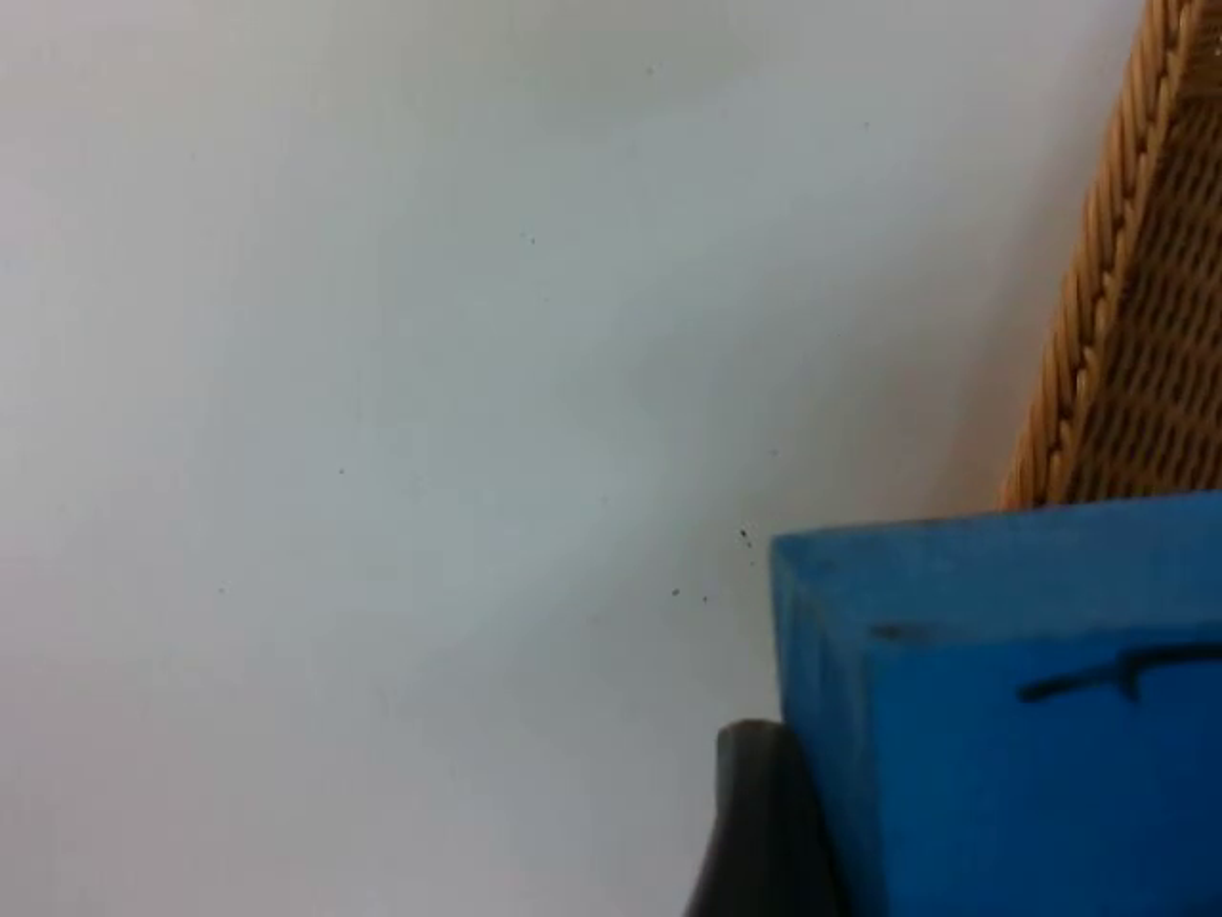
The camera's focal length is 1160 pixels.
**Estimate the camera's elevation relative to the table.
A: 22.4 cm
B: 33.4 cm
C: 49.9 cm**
B: 33.4 cm

